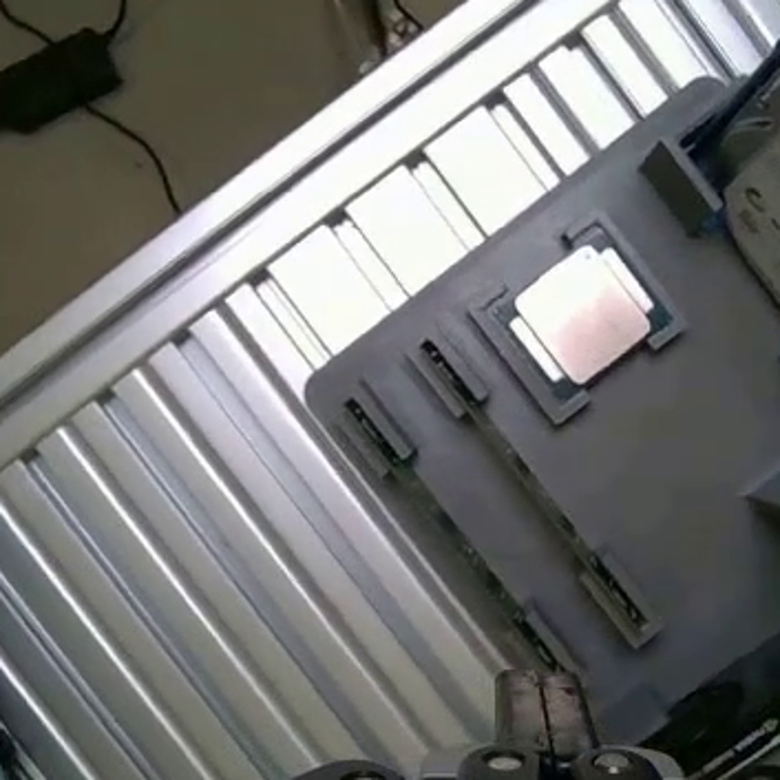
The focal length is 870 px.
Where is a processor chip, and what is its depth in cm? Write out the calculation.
Location: (584, 312)
Edges: (529, 355), (634, 277)
Apparent span = √((634 - 529)² + (355 - 277)²) = 131 px
Actual span ≈ 5.0 cm
Distance from the camera = focal length × actual span / apparent span = 870 × 5.0 / 131 = 33.2 cm
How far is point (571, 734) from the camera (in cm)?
12.8
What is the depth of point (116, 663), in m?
0.36
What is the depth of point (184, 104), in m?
1.18
